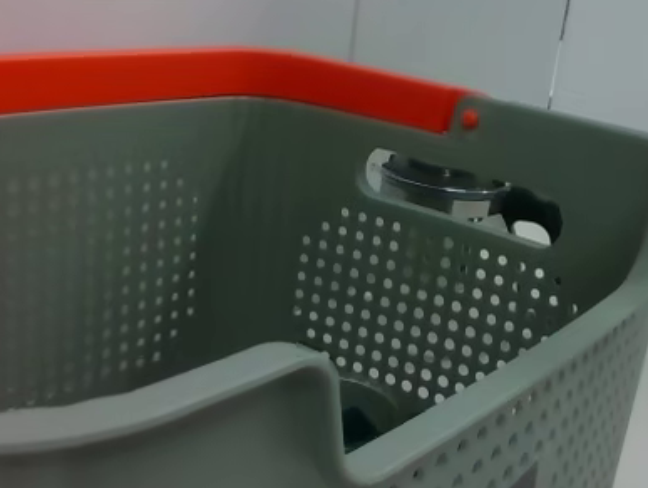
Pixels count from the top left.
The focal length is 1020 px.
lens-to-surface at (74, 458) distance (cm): 15.9
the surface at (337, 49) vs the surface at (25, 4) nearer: surface at (25, 4)
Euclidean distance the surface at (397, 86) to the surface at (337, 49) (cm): 18.0
